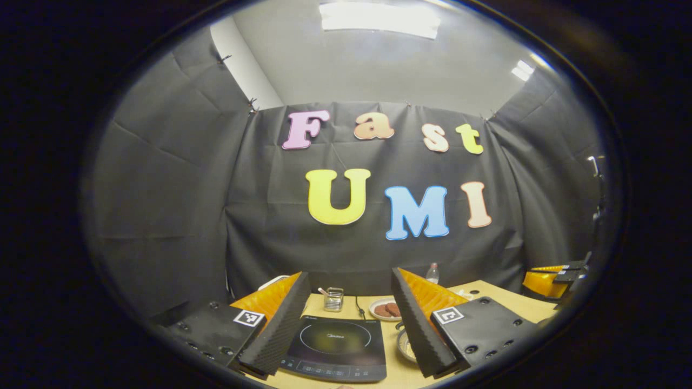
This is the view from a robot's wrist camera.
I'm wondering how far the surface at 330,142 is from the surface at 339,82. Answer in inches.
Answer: 68.2 in
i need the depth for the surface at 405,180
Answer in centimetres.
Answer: 92.2 cm
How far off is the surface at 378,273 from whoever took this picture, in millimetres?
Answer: 815 mm
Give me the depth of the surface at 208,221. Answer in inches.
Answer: 28.2 in
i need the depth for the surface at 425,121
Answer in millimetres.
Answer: 1010 mm
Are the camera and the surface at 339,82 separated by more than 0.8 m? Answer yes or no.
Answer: Yes
